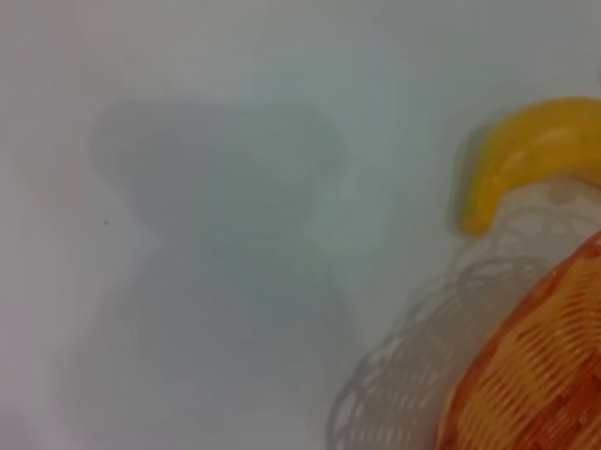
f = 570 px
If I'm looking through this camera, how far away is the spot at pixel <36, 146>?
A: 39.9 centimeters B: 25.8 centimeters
B
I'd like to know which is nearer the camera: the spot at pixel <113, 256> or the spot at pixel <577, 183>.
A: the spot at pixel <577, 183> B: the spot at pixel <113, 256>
B
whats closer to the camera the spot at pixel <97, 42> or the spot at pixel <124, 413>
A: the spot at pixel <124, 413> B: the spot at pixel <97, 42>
A
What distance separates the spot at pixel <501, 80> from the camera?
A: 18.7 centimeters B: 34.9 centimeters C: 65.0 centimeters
B
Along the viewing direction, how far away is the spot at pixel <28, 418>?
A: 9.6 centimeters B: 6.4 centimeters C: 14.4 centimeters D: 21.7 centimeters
D
